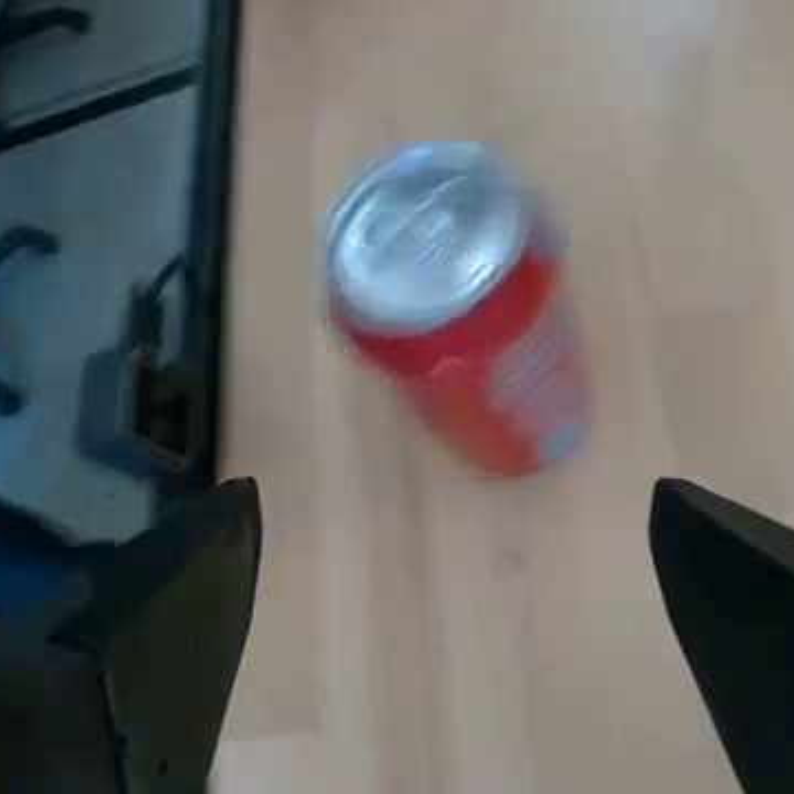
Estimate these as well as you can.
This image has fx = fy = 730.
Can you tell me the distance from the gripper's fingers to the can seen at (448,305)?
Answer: Close to 76 millimetres.
